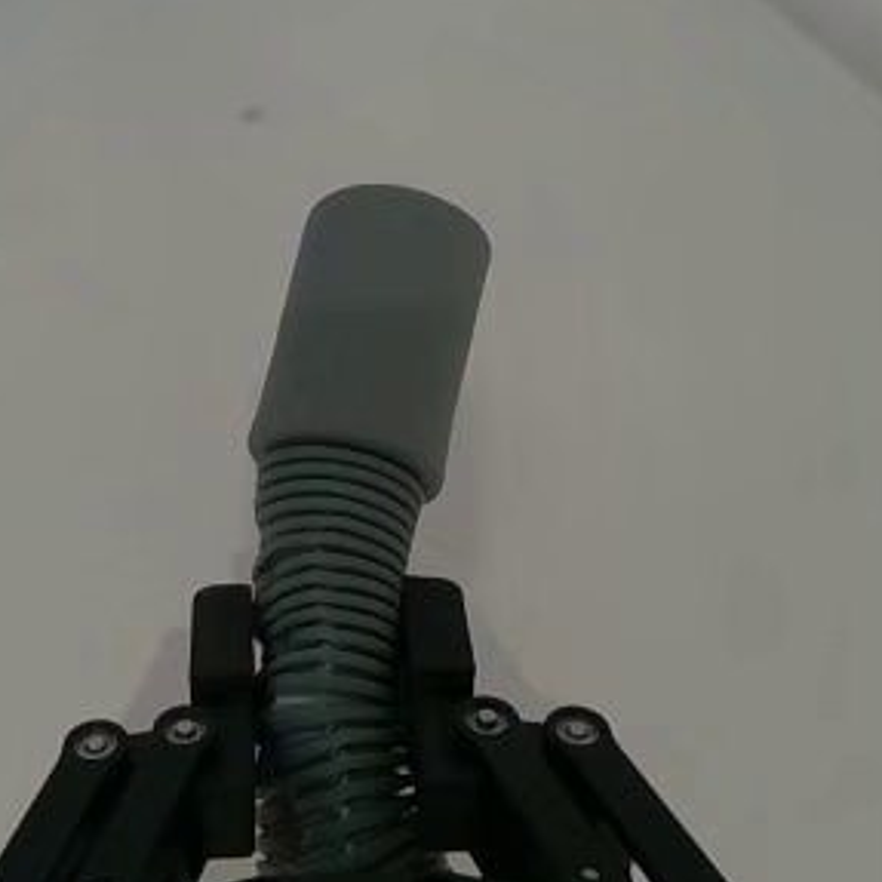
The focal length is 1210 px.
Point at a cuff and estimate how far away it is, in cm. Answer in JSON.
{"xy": [367, 342], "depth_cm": 16.9}
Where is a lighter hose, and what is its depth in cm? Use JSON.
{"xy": [330, 545], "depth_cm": 16.2}
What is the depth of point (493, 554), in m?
0.262
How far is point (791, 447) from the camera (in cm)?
28.1
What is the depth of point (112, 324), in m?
0.281
